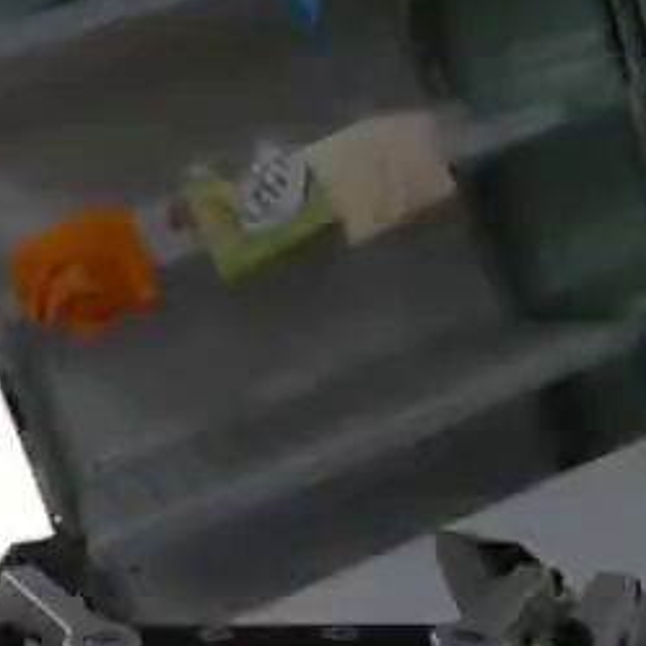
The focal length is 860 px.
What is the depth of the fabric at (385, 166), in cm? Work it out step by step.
True size: about 15.0 cm
Endpoints: (363, 122), (409, 215)
Apparent size = sqrt((409 - 363)^2 + (215 - 122)^2) = 104 px
Depth = focal length * true size / apparent size = 860 * 15.0 / 104 = 124.0 cm
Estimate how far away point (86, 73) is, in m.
1.37
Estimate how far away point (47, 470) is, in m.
1.05
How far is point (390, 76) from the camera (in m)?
1.64
